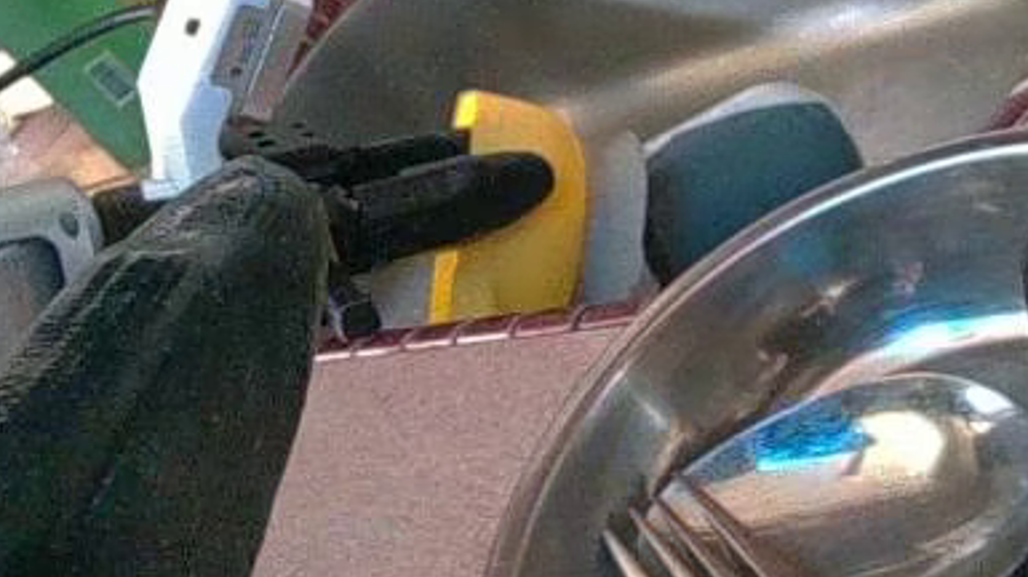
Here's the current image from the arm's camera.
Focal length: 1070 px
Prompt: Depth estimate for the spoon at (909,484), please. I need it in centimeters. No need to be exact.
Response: 16 cm

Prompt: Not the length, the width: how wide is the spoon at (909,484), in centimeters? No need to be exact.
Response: 4 cm

